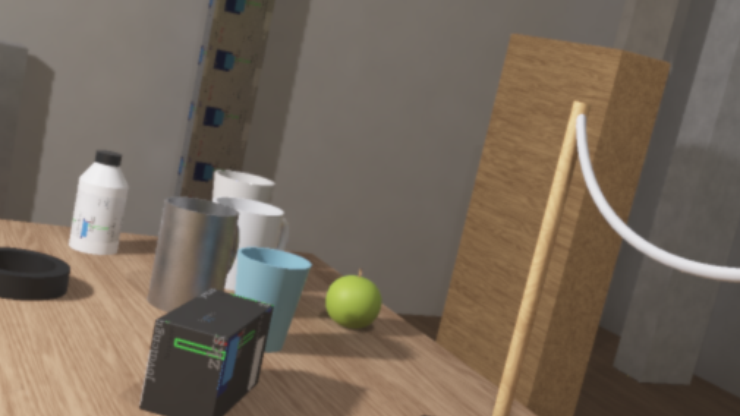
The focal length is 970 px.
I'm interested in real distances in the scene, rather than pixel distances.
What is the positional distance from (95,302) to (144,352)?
0.446 feet

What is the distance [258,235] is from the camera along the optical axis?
1.124 m

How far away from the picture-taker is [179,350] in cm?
72.8

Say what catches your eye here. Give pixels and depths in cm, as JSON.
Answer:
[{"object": "cup", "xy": [273, 286], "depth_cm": 91.4}, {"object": "mug", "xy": [192, 251], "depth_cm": 98.2}, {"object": "box", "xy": [205, 356], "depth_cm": 72.4}]

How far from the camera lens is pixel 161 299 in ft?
3.262

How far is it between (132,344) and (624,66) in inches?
54.57

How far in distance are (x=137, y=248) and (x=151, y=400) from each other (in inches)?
20.13

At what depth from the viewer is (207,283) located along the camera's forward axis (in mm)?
995

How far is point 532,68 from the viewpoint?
7.296ft

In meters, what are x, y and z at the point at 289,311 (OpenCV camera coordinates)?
(-0.078, 0.100, 0.934)

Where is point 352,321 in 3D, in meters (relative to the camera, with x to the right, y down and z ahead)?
(-0.019, 0.124, 1.057)

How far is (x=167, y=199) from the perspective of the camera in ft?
3.300

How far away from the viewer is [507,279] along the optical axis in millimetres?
2205

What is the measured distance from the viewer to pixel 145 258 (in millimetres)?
1183
